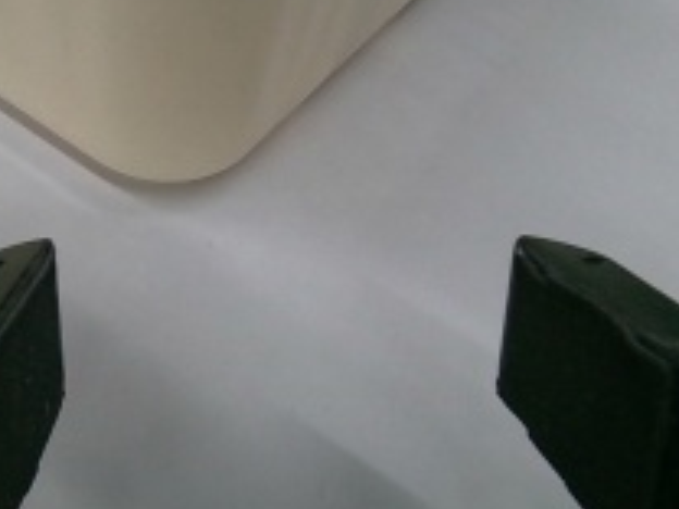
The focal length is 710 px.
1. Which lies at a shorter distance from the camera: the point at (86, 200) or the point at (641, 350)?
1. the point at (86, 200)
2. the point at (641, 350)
2
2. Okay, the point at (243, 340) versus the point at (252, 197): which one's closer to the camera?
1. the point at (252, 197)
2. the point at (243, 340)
2
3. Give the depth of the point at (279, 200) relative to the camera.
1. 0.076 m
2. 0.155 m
2
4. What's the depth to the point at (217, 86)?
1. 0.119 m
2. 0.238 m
1
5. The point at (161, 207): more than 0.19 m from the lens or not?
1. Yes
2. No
2
